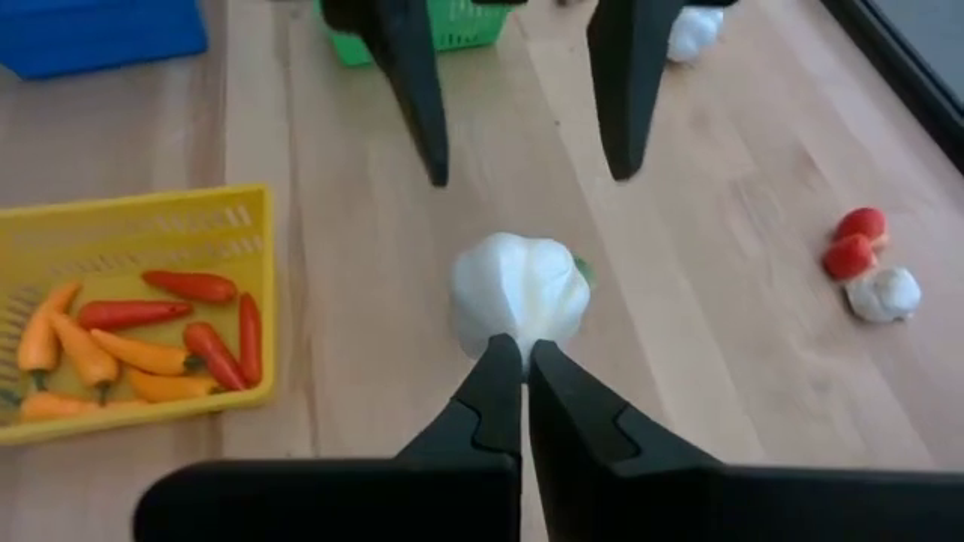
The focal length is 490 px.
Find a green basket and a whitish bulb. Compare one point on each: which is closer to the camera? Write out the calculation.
Green basket: at (467, 23), depth ≈ 36.8 cm
Whitish bulb: at (884, 291), depth ≈ 29.1 cm
Depths: 29.1 < 36.8
Closer to the camera: whitish bulb
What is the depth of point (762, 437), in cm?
27.0
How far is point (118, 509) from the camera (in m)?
0.231
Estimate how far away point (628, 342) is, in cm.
28.9
